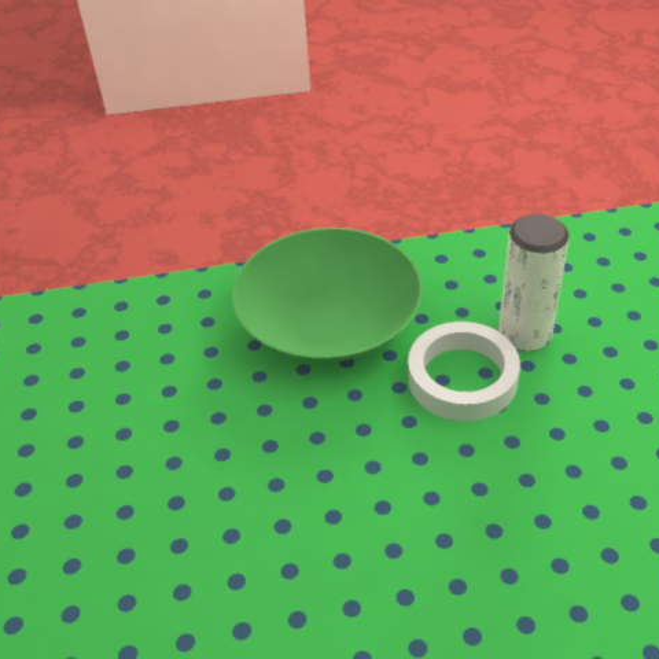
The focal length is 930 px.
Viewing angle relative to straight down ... 45°
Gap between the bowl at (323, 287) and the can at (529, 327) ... 76 mm
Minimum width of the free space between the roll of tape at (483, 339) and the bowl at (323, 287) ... 16 mm
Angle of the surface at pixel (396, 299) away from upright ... 51°
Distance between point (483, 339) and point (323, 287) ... 184 mm
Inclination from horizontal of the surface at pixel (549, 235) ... 0°
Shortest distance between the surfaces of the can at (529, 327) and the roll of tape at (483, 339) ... 9 mm
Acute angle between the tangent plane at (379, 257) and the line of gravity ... 39°
